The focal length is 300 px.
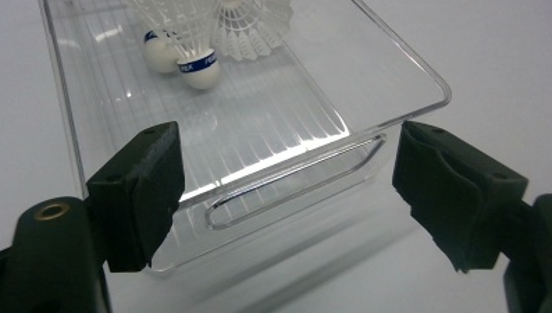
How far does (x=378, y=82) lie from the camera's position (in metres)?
0.252

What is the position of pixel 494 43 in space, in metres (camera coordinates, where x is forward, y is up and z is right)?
(0.310, 0.115, 0.223)

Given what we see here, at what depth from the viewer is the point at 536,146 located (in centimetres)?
24.1

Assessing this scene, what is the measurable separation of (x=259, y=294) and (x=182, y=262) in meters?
0.043

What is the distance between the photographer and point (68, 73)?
0.208 metres

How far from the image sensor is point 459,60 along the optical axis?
28.6cm

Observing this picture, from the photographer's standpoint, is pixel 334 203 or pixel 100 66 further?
pixel 100 66

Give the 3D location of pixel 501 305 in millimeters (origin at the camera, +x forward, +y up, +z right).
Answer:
(172, -83, 126)

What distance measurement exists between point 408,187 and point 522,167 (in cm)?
19.0

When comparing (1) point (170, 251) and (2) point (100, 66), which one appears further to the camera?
(2) point (100, 66)

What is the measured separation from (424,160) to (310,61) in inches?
7.16

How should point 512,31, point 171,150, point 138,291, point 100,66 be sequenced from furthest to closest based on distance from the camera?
point 512,31 > point 100,66 > point 138,291 > point 171,150

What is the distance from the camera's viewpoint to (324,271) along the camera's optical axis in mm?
166

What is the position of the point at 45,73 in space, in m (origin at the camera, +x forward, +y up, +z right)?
(0.205, 0.059, -0.162)

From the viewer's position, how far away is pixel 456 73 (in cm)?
27.5

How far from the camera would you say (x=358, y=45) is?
0.275 m

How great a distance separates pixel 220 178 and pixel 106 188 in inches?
4.51

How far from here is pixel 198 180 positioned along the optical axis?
0.180m

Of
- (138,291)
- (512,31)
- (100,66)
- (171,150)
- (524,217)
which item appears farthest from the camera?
(512,31)

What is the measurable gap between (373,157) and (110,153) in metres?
0.170

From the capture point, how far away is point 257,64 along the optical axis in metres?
0.241

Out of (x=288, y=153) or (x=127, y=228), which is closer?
(x=127, y=228)
